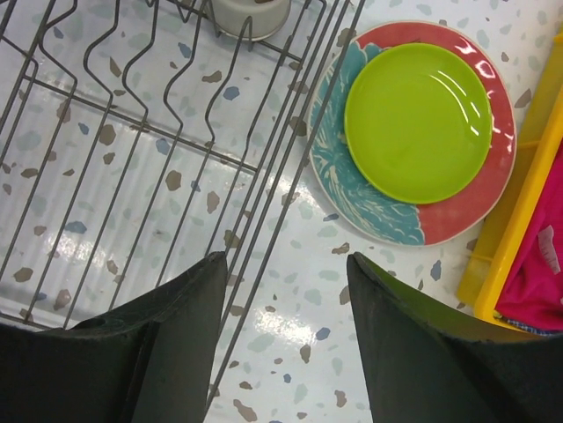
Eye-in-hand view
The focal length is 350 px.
From the fingertips, how far forward (along the gripper axis) is the green plate at pixel (417, 115)?
About 21.5 centimetres.
How far sideways must you move the gripper to be aligned with the green plate at pixel (417, 115)?
Right by 12.9 centimetres.
